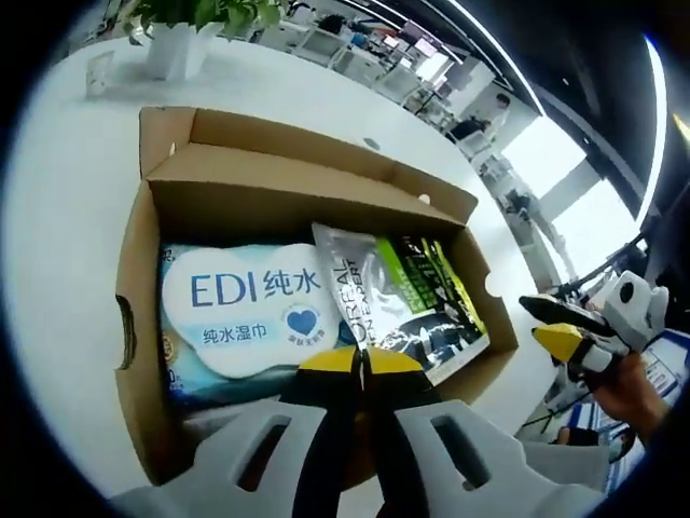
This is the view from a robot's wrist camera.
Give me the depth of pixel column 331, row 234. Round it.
Approximately 16 centimeters.
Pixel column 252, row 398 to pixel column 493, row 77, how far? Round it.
Approximately 715 centimeters.
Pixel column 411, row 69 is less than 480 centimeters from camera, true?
Yes.
